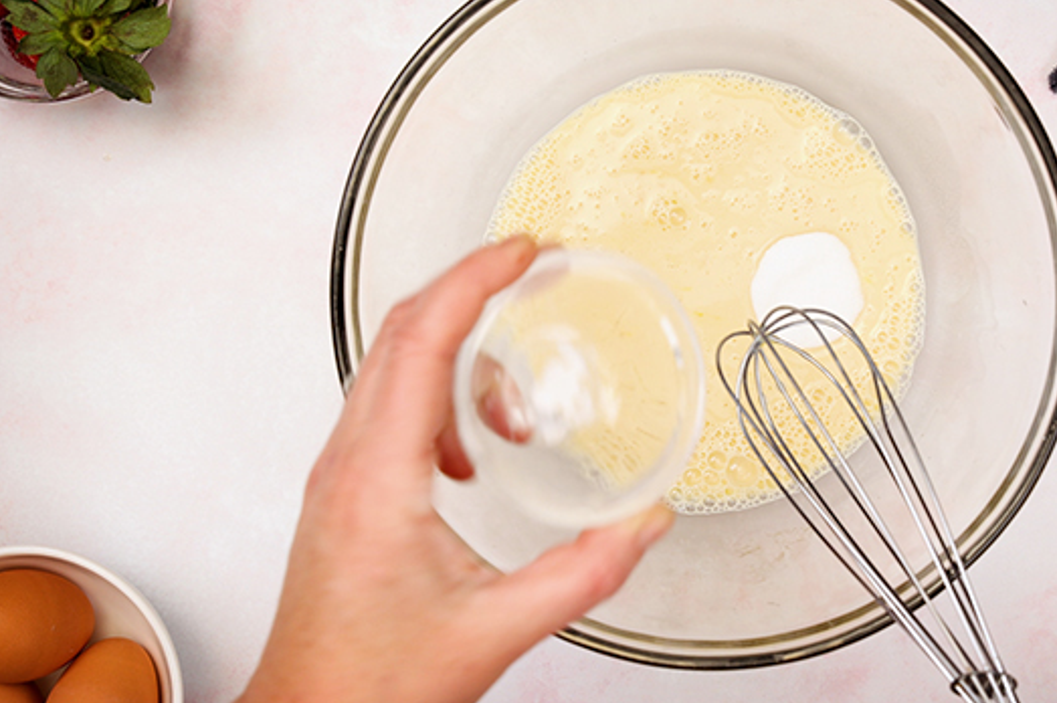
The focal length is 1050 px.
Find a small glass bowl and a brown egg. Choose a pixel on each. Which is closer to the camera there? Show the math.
Small glass bowl: pixel (581, 388), depth ≈ 33.0 cm
Brown egg: pixel (21, 625), depth ≈ 37.0 cm
Comparison: 33.0 < 37.0
Closer: small glass bowl
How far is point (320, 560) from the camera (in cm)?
27.1
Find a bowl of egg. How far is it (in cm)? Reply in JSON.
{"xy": [738, 223], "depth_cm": 39.0}
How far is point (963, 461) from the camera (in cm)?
36.9
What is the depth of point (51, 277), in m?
0.42
